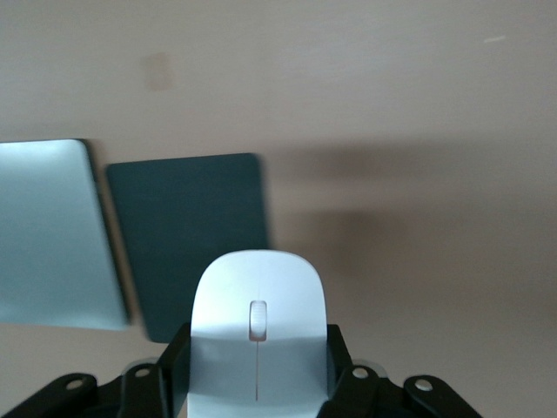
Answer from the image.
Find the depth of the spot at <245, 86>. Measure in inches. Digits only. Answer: 11.0
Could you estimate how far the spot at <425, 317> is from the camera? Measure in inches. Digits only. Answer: 12.6
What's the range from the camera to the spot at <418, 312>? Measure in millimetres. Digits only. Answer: 320
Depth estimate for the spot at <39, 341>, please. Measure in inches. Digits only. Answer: 16.9
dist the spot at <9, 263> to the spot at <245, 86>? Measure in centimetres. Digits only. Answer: 33.9
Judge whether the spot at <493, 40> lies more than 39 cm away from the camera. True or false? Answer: false
